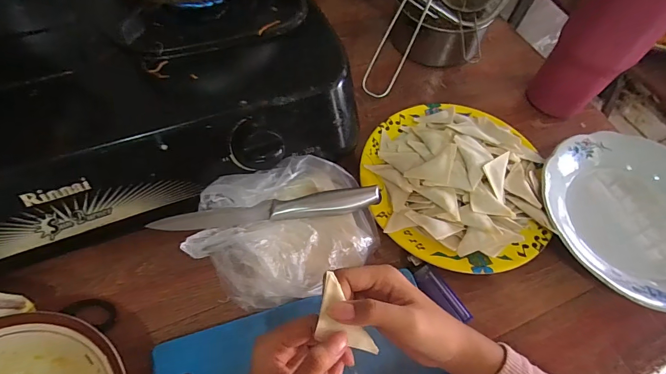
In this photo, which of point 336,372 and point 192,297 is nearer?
point 336,372

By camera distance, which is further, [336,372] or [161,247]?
[161,247]

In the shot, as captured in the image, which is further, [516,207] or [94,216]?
[516,207]

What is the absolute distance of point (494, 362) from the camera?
0.27 meters

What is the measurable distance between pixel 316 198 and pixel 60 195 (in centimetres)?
22.1

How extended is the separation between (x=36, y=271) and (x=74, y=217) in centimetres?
9.3

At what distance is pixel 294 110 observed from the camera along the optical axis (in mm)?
366

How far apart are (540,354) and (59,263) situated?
0.47m

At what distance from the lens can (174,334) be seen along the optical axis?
1.083 feet

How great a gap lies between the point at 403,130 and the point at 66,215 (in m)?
0.36

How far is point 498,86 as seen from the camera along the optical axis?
20.47 inches

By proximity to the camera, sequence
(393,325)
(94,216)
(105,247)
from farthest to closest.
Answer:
(105,247) > (94,216) > (393,325)

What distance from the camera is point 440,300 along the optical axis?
0.35 metres

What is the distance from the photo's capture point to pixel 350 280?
10.57 inches

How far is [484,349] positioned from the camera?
0.27 metres

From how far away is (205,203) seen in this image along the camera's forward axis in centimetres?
35.2

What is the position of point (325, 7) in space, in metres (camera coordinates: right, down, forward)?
(-0.012, -0.294, 0.595)

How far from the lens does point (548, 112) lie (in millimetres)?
485

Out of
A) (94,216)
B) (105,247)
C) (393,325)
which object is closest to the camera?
(393,325)

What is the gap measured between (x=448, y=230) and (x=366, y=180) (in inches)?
4.05

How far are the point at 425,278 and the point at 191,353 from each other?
0.23 metres

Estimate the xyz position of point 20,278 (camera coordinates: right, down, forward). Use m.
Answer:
(-0.302, 0.088, 0.351)

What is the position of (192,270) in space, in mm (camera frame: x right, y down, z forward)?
(-138, 83, 359)
